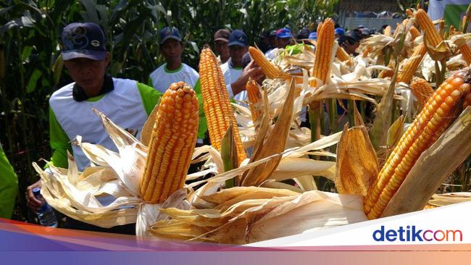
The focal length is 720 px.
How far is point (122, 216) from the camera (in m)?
2.013
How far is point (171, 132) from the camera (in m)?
1.880
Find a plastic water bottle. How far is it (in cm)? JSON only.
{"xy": [45, 211], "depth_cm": 291.9}
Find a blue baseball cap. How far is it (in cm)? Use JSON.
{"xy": [83, 42], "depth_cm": 289.3}
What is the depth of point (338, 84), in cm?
257.3
